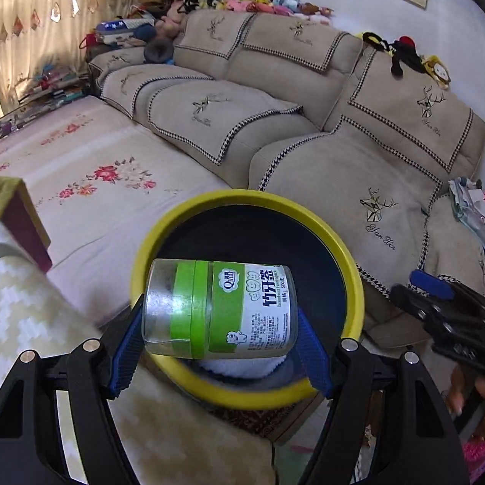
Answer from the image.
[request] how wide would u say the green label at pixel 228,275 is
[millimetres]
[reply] Just about 12 millimetres.
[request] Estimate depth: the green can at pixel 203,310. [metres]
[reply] About 0.092 metres.
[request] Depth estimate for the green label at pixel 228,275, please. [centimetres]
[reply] The camera is 10.4 centimetres from the green label at pixel 228,275.
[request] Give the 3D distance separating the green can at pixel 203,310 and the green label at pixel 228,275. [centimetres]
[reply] Around 2.0 centimetres, point to point.
